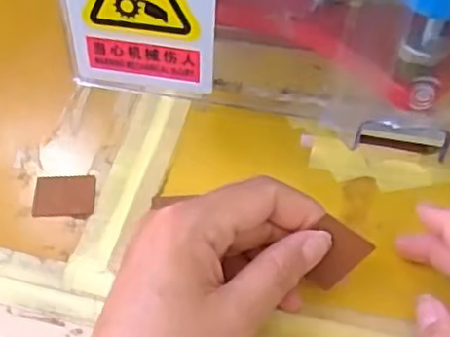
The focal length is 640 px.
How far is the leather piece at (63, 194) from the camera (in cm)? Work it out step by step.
Edge pixels: (33, 196), (95, 196)
Actual size ≈ 4.0 cm
Size in the image = 95 − 33 = 62 px
Distance = focal length × actual size ÷ size in the image = 640 × 4.0 ÷ 62 = 41.3 cm
